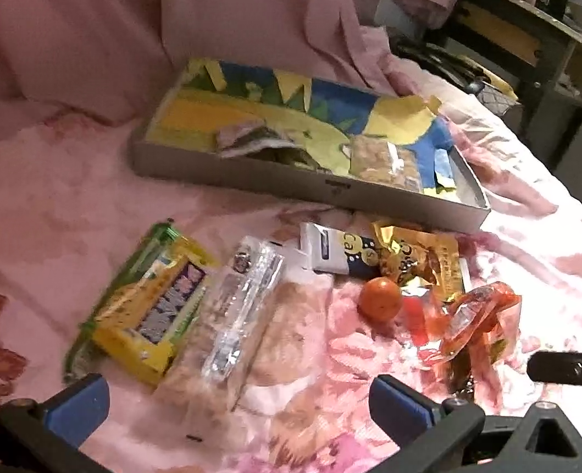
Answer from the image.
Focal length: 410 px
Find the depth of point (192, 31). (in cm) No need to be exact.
52 cm
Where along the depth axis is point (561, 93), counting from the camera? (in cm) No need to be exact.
85 cm
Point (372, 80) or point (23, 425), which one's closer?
point (23, 425)
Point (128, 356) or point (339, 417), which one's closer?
point (128, 356)
